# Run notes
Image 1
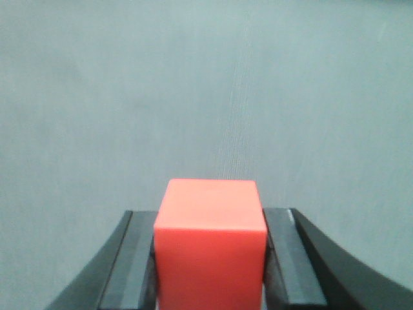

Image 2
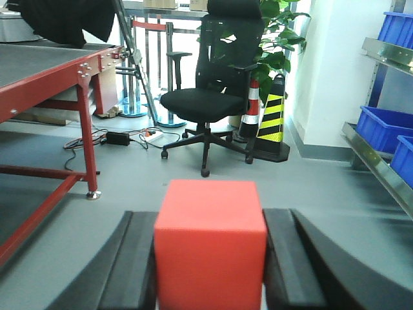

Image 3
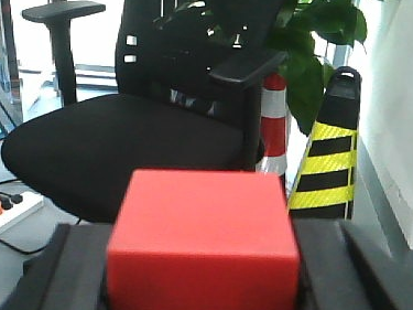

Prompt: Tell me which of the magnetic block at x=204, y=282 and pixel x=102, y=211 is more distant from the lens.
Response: pixel x=102, y=211

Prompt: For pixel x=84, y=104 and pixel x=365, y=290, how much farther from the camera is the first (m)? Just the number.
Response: 1.334

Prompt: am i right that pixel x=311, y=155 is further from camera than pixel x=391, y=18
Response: No

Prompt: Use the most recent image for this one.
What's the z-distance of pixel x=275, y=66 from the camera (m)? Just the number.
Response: 1.092

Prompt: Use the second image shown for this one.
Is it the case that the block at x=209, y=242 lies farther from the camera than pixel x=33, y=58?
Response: No

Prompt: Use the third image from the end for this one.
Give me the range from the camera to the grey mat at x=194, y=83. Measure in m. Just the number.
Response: 0.544

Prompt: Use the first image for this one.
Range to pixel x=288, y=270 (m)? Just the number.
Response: 0.094

